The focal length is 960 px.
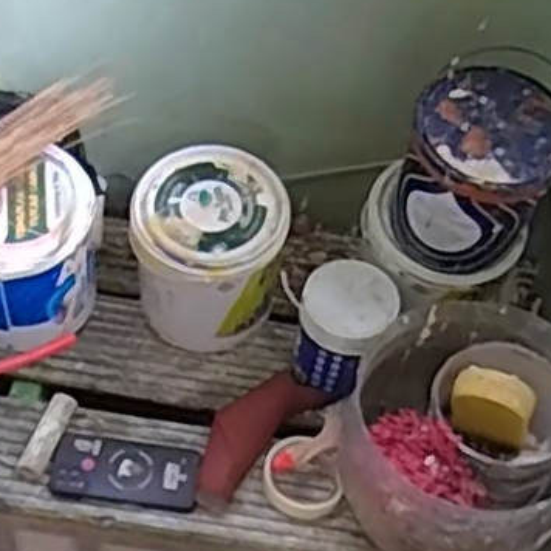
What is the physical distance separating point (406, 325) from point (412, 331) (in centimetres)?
4.4

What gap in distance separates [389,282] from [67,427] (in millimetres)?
421

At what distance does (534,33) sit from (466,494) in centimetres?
50.6

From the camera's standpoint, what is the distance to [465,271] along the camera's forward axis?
43.43 inches

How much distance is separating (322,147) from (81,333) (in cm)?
39.6

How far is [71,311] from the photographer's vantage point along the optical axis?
1204mm

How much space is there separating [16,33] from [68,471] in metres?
0.528

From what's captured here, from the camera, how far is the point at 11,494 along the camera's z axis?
1084 millimetres

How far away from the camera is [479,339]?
1.094 meters

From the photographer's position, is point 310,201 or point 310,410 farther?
point 310,201

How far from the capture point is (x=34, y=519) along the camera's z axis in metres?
1.104

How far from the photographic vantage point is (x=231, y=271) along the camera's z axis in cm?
110.1

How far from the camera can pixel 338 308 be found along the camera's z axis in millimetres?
1097

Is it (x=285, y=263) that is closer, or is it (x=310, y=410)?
(x=310, y=410)

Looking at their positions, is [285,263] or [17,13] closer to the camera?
[17,13]

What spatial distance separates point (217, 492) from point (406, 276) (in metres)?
0.332

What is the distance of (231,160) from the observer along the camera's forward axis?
115.4 centimetres

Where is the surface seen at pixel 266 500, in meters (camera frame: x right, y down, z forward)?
(-0.010, 0.264, 1.125)

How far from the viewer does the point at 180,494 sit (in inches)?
43.48

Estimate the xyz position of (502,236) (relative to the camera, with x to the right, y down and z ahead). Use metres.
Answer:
(0.238, -0.042, 1.028)

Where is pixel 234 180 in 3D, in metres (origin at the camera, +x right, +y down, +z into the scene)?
(-0.049, -0.113, 1.136)
